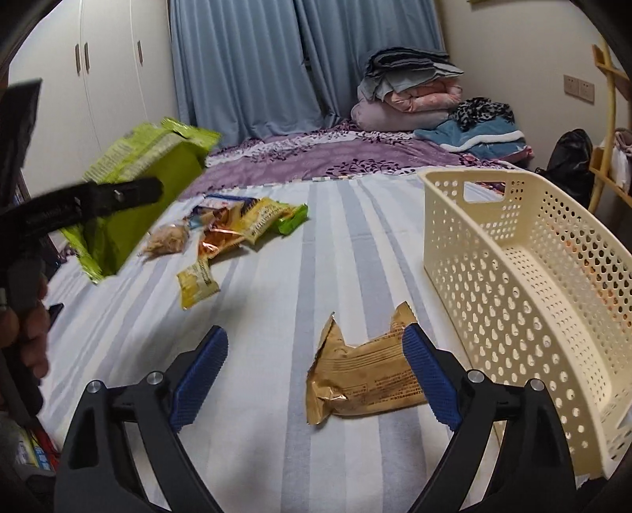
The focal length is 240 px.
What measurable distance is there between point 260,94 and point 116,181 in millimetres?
1539

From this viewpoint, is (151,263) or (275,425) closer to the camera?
(275,425)

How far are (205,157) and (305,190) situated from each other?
36.7cm

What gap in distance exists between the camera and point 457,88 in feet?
3.00

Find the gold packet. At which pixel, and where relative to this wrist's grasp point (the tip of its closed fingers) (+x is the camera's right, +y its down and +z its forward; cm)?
(363, 375), offset (3.0, 3.7, 1.2)

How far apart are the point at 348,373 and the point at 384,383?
26 mm

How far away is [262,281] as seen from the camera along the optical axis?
0.27 metres

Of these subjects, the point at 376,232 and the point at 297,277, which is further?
the point at 376,232

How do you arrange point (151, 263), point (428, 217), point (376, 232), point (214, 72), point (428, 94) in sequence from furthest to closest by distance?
point (214, 72) > point (428, 94) > point (151, 263) > point (376, 232) > point (428, 217)

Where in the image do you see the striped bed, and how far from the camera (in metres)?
(277, 236), 0.347 metres

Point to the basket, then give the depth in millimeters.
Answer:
(514, 276), 95 millimeters

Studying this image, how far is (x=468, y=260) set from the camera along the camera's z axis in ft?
0.49

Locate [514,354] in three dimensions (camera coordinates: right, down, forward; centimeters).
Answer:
(11.6, 5.5, 9.9)

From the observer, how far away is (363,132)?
1.20 m

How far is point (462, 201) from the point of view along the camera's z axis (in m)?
0.22

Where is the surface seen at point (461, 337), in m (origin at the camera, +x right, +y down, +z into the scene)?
(0.124, 0.066, 0.173)

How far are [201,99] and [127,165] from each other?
5.241ft

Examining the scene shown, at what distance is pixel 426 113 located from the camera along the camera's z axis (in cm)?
105.0

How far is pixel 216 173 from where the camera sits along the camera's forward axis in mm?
1001

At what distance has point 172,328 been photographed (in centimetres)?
22.9
